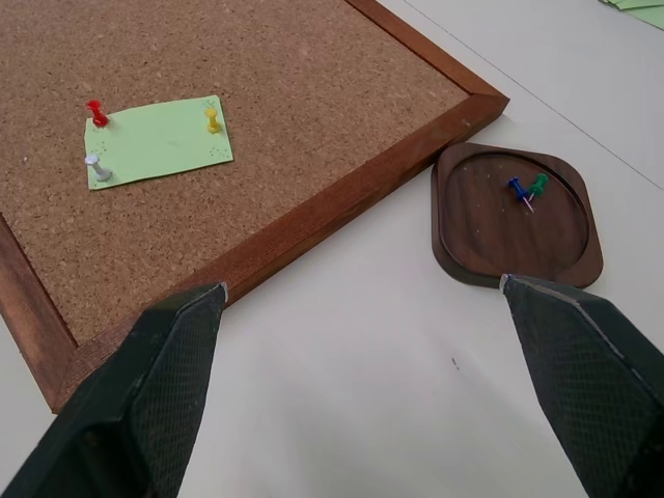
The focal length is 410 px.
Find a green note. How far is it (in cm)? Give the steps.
Pixel: (159, 141)
Edge pixels: (86, 155), (226, 125)
Apparent size = sqrt((226 - 86)^2 + (155 - 125)^2) = 143 px
True size ≈ 7.5 cm
Distance = focal length * true size / apparent size = 410 * 7.5 / 143 = 21.5 cm
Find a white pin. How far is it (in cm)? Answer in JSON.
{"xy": [97, 165], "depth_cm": 20.1}
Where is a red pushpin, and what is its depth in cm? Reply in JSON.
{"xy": [97, 110], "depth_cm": 21.8}
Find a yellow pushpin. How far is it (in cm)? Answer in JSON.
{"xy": [211, 119], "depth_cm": 22.4}
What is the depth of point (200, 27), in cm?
27.2
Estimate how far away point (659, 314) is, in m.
0.217
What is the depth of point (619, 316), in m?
0.071
